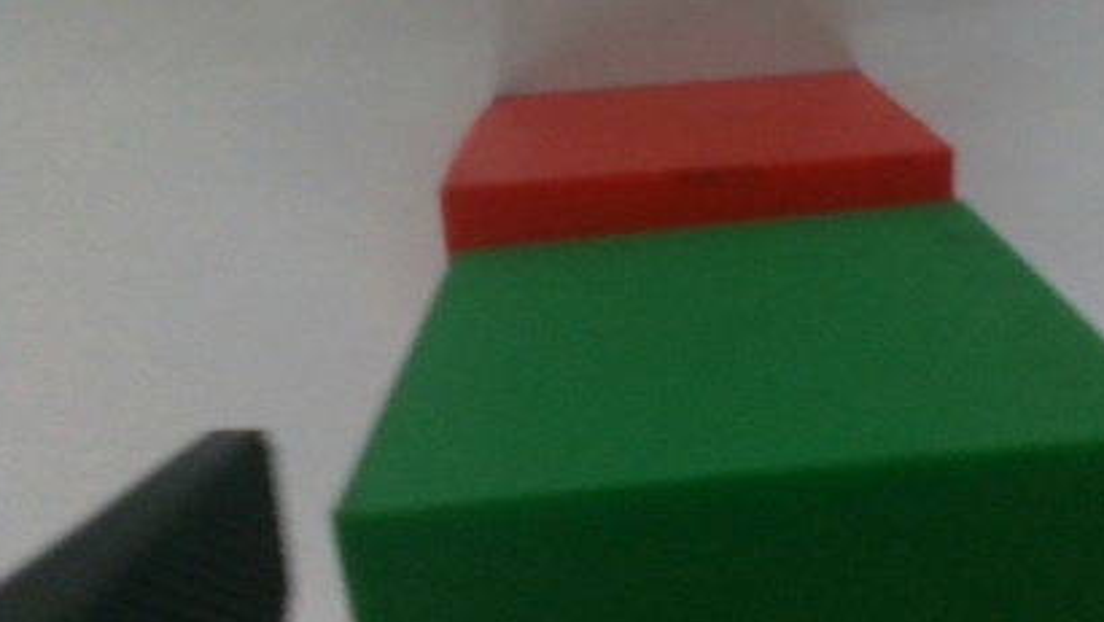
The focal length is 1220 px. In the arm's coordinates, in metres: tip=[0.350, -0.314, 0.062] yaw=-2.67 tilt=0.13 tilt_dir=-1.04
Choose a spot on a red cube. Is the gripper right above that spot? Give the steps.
Red cube: at (696, 160)
Going straight down, the gripper lands at: (685, 316)
Offset right in the image ≈ 0.002 m
Offset up in the image ≈ 0.030 m
Image right, in the arm's axes = (cos(yaw), sin(yaw)) = (cos(-2.67), sin(-2.67)) = (-0.891, -0.454)
Image up, in the arm's axes = (-sin(yaw), cos(yaw)) = (0.454, -0.891)
Move = offset right × image right + offset up × image up = 0.002 × (-0.891, -0.454) + 0.030 × (0.454, -0.891) = (0.012, -0.028) m
Target = tip + move = (0.350, -0.314) + (0.012, -0.028) = (0.362, -0.342) m
Distance to move = √(0.012² + (-0.028)²) = 0.030 m
Lined up (within 0.02 m)? 0.030 ≥ 0.02, so no
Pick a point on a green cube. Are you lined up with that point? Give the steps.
Green cube: at (768, 432)
Going straight down, the gripper lands at: (685, 316)
Offset right in the image ≈ 0.005 m
Offset up in the image ≈ 0.020 m (measured parallel to the ground, though from here the point appears below the landing spot)
Image right, in the arm's axes = (cos(yaw), sin(yaw)) = (cos(-2.67), sin(-2.67)) = (-0.891, -0.454)
Image up, in the arm's axes = (-sin(yaw), cos(yaw)) = (0.454, -0.891)
Move = offset right × image right + offset up × image up = 0.005 × (-0.891, -0.454) + 0.020 × (0.454, -0.891) = (0.005, -0.020) m
Target = tip + move = (0.350, -0.314) + (0.005, -0.020) = (0.355, -0.334) m
Distance to move = √(0.005² + (-0.020)²) = 0.021 m
Lined up (within 0.02 m)? 0.021 ≥ 0.02, so no
